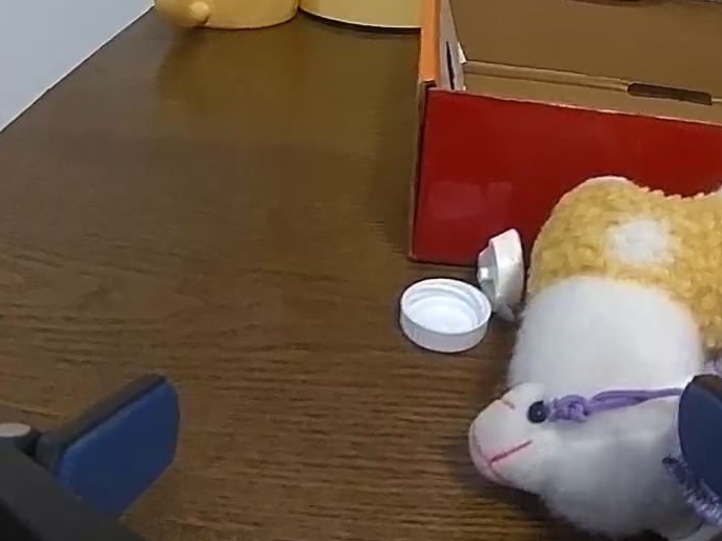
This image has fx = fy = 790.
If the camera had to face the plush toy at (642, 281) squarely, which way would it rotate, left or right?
Right.
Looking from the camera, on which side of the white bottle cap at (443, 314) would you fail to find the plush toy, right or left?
Left.
